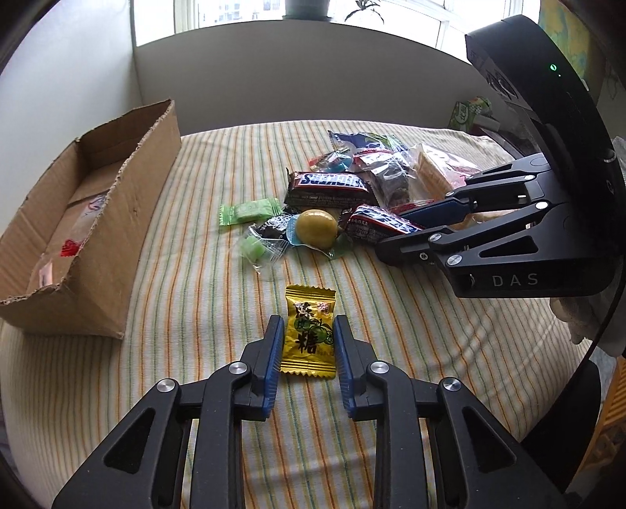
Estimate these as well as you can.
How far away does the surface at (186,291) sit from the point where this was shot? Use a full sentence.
The surface at (186,291) lies at roughly 132mm from the camera.
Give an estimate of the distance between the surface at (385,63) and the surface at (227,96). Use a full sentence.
The surface at (227,96) lies at a distance from the surface at (385,63) of about 499mm.
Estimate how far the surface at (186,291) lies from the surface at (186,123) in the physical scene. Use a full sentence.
Measured point to point, the surface at (186,123) and the surface at (186,291) are 687mm apart.
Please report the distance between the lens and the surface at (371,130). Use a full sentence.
From the viewpoint of this photo, the surface at (371,130) is 292mm away.
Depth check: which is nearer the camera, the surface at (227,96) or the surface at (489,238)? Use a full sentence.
Depth-wise, of the surface at (227,96) and the surface at (489,238), the nearer is the surface at (489,238).
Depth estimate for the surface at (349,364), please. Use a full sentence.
Relative to the camera, the surface at (349,364) sits at a depth of 79mm.
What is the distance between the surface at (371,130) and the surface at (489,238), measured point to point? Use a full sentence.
The 3D distance between the surface at (371,130) and the surface at (489,238) comes to 267mm.
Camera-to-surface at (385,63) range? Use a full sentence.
The surface at (385,63) sits 542mm from the camera.
